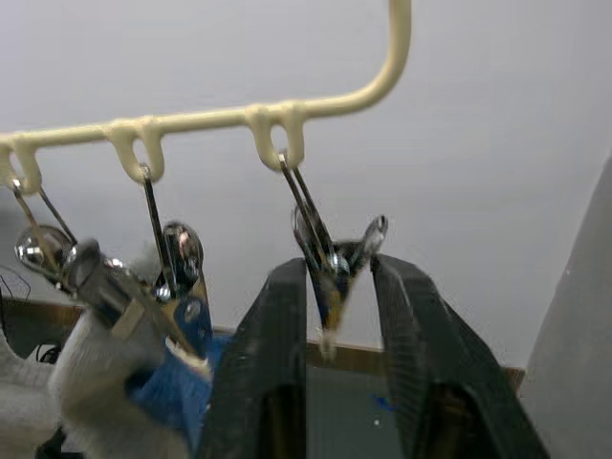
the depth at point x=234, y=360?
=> About 6.7 centimetres.
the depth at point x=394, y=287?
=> About 8.5 centimetres.
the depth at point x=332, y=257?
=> About 10.2 centimetres.
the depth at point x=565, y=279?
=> About 77.5 centimetres.
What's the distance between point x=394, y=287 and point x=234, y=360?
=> About 3.8 centimetres.
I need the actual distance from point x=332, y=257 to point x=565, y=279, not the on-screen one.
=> About 86.1 centimetres.
